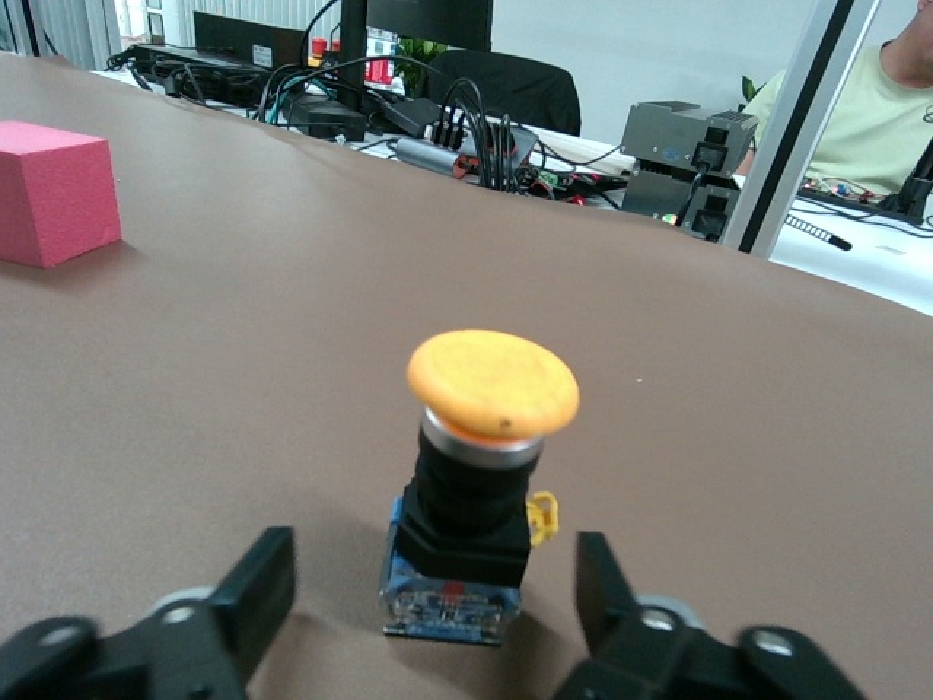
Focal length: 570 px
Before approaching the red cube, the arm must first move 207 mm left and 125 mm up.
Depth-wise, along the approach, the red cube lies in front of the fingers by 142 mm.
